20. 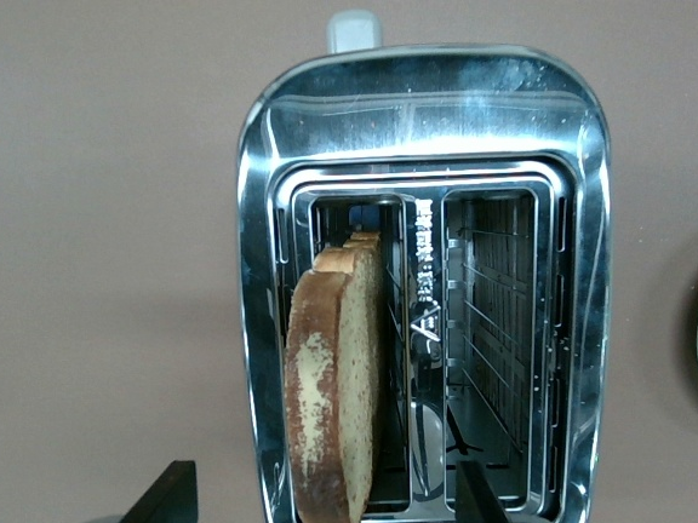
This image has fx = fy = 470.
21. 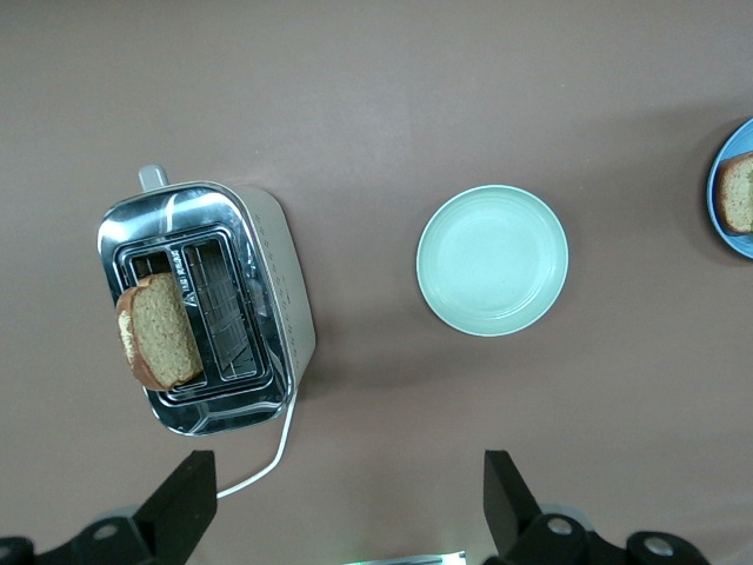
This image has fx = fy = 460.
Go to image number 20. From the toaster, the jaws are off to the left as seen in the photo.
